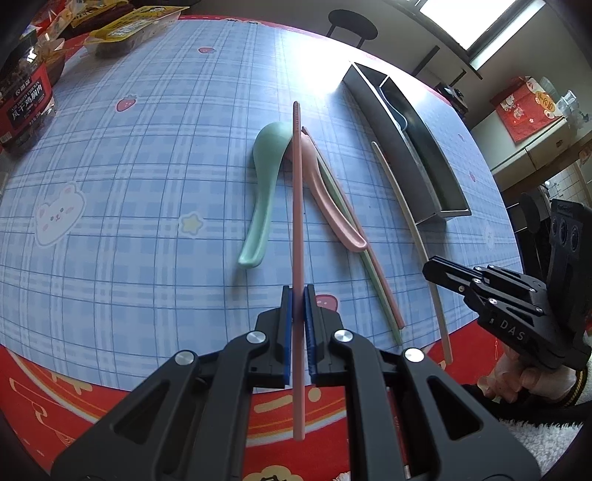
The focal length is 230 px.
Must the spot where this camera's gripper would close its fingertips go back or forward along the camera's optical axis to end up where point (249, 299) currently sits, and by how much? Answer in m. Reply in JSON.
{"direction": "forward", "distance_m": 0.024}

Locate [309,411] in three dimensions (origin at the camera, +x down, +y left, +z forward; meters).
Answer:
(0.133, -0.010, 0.137)

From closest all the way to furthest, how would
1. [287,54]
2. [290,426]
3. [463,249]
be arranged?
[290,426] < [463,249] < [287,54]

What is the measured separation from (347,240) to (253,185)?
3.57 inches

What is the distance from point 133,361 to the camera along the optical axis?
0.109 m

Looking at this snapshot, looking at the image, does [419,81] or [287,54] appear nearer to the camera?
[287,54]

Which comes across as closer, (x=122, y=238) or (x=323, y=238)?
(x=122, y=238)

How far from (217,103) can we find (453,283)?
0.922 ft

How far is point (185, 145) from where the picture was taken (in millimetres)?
177

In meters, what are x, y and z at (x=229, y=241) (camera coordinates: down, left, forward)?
(0.003, 0.049, 0.164)

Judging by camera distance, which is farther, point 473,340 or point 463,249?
point 463,249

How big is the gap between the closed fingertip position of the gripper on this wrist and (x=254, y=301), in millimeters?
40

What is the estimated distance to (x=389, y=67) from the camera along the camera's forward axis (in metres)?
0.450

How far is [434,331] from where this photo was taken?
0.202 metres

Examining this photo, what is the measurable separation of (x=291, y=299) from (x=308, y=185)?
0.402 feet

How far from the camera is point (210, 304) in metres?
0.144

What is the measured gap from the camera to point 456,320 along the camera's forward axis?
0.720 feet

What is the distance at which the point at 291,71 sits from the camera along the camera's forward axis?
0.273 m

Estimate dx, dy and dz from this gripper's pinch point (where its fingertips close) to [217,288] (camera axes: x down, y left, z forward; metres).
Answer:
(0.001, 0.054, 0.019)

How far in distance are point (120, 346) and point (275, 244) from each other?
0.144m

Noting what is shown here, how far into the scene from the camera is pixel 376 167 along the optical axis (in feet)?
0.824

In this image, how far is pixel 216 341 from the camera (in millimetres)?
136

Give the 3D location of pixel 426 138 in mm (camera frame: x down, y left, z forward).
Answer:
(-150, -196, 279)

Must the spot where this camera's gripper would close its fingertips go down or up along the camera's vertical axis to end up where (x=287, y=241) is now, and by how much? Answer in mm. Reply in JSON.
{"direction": "up", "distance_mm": 31}

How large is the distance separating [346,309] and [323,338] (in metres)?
0.110

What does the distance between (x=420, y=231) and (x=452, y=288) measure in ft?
0.365

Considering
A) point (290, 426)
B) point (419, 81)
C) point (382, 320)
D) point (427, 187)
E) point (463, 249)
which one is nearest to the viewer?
point (290, 426)
